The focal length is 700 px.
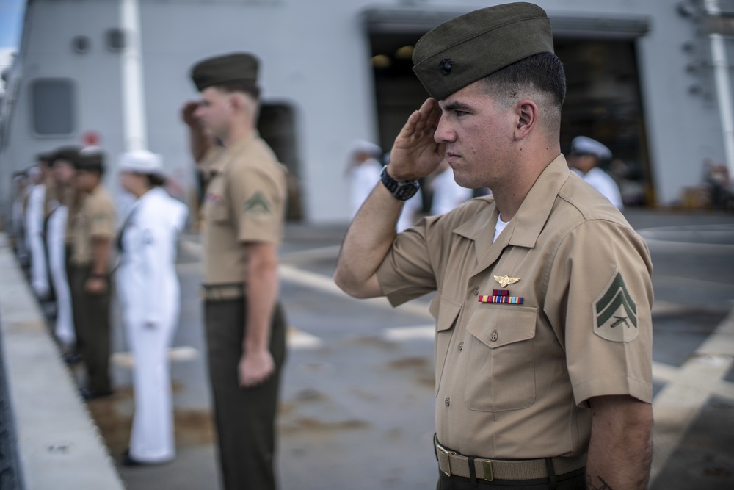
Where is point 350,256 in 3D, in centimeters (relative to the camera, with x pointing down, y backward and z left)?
(3, -207, 5)

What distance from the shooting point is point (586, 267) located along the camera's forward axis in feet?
4.69

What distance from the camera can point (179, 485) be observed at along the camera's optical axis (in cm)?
386

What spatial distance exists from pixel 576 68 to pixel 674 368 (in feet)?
55.0

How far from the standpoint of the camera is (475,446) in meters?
1.59

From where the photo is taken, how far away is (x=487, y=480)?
158 centimetres

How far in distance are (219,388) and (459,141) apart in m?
1.81

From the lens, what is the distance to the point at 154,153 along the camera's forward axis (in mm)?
13594

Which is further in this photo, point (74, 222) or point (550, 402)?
point (74, 222)

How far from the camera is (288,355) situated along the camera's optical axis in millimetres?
6223

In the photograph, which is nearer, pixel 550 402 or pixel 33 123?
pixel 550 402

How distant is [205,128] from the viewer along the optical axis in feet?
10.6

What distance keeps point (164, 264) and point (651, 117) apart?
56.4 ft

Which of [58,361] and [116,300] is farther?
[116,300]

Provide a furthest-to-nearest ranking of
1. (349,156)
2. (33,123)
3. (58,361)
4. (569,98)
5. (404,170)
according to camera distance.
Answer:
(569,98), (349,156), (33,123), (58,361), (404,170)

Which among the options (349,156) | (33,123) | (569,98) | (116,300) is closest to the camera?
(116,300)

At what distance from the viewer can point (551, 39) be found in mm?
1696

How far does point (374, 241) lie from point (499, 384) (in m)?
0.64

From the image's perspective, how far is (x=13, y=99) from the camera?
5.09m

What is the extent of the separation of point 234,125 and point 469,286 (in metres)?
1.82

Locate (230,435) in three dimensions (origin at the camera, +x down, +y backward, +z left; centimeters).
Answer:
(80, -297, 57)

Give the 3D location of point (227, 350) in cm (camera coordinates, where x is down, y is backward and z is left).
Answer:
(45, -303, 60)

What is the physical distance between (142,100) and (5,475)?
1242 centimetres
